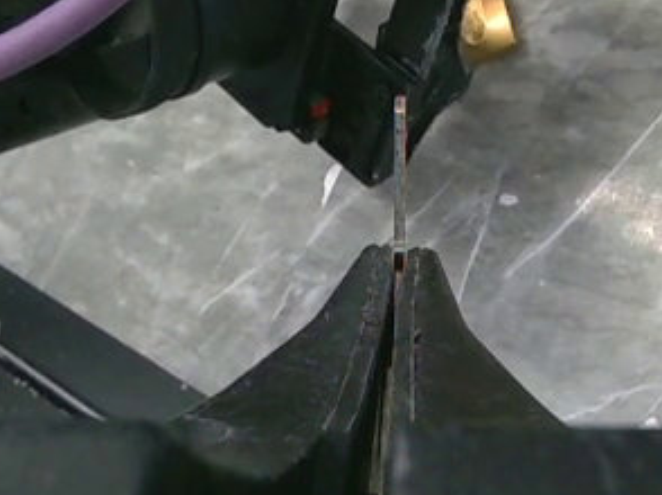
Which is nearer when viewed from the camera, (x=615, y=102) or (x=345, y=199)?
(x=615, y=102)

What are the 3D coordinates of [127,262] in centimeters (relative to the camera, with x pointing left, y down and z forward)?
(10.2, 0.6, 46.5)

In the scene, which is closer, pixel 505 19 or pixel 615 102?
pixel 615 102

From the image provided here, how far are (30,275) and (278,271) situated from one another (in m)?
0.160

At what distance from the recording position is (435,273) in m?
0.130

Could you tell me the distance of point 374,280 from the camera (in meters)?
0.127

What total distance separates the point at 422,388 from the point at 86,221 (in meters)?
0.424

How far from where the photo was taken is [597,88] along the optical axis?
0.353 meters

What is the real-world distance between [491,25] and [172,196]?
0.611ft

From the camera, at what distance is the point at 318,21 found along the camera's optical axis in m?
0.292

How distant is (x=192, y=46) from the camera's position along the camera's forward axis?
0.268 m

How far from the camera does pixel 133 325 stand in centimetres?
45.5

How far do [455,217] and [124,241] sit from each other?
184mm

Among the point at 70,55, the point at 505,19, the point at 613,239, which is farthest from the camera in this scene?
the point at 505,19

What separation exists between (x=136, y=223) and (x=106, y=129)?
0.206 ft

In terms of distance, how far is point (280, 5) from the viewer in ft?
0.946

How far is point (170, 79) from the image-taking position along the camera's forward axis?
270mm

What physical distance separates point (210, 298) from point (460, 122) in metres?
0.146

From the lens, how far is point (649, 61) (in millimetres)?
343

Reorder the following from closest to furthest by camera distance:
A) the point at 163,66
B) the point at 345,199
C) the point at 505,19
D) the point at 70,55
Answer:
the point at 70,55 < the point at 163,66 < the point at 505,19 < the point at 345,199

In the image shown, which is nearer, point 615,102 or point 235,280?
point 615,102

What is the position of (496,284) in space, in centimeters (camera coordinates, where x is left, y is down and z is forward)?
(-6.8, 1.5, 35.9)

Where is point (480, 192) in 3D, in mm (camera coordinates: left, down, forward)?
(-64, -23, 371)
